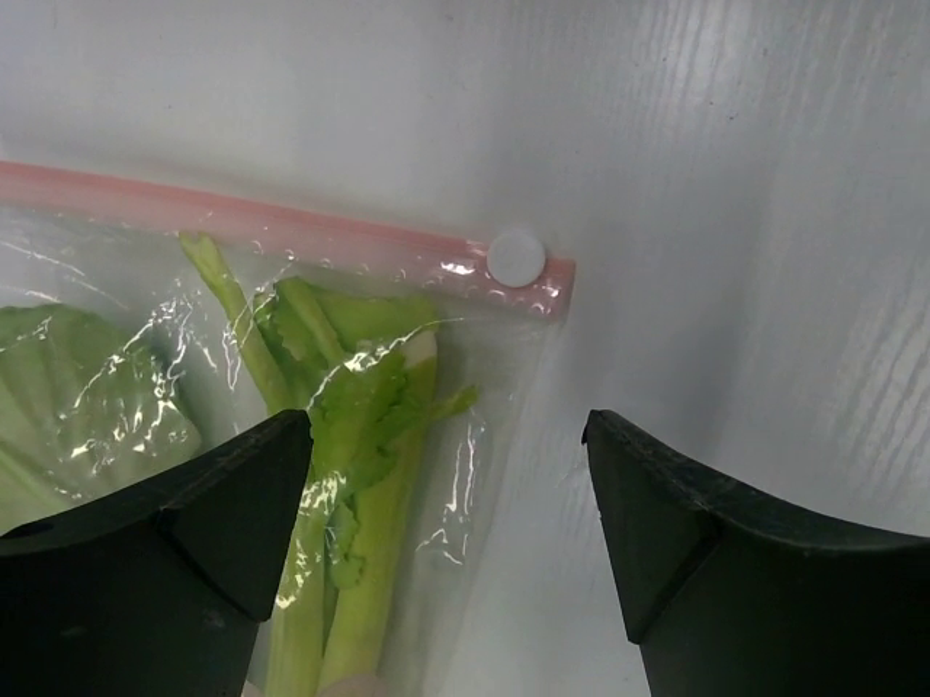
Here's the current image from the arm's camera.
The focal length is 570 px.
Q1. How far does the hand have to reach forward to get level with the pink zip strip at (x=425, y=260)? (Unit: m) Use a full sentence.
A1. The gripper's remaining advance to be level with the pink zip strip at (x=425, y=260) is 0.048 m.

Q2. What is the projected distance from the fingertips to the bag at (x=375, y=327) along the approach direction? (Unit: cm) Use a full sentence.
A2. The approach depth from the fingertips to the bag at (x=375, y=327) is about 3.0 cm.

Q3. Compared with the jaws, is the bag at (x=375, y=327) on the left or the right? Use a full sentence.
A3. Compared with the jaws, the bag at (x=375, y=327) is off to the left.

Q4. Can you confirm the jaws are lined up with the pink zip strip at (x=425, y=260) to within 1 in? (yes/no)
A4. yes

